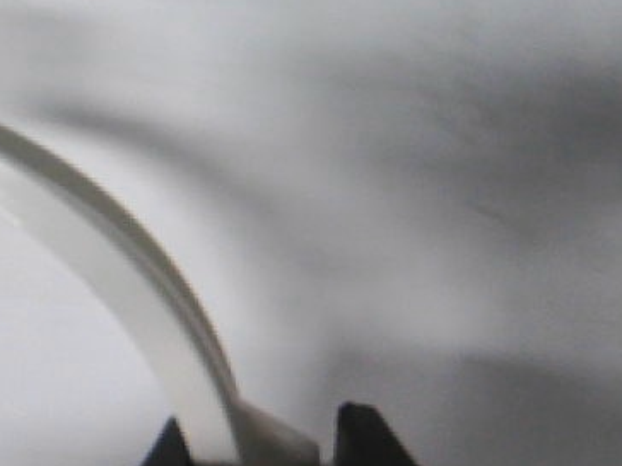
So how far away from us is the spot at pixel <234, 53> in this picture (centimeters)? 15.1 centimeters
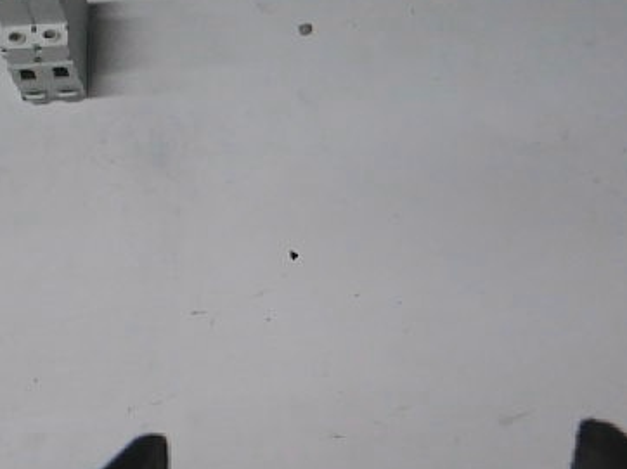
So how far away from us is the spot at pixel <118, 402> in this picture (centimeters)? 40.1 centimeters
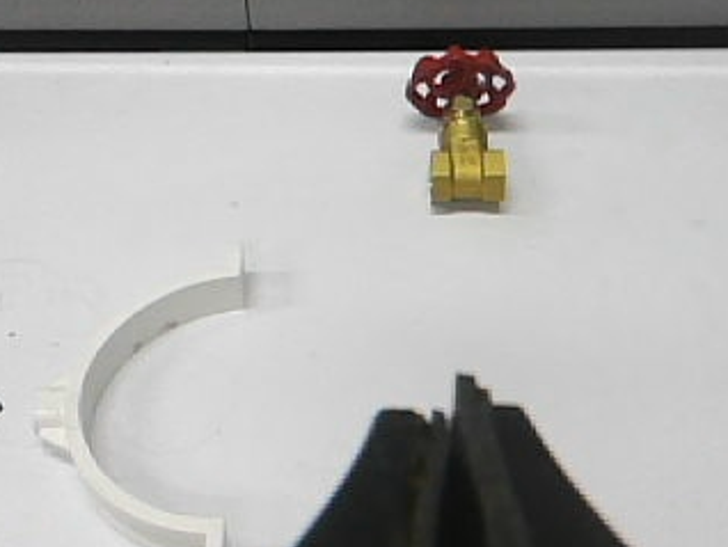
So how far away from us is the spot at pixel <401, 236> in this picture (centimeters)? 49.9 centimeters
